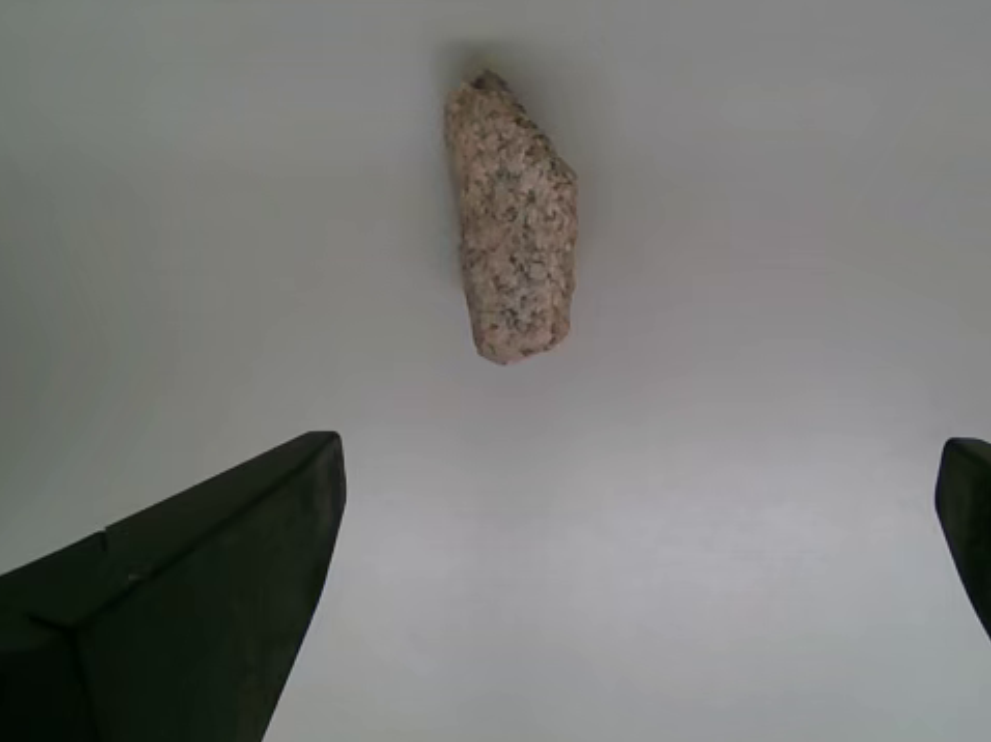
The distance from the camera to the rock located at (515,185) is 7 in.
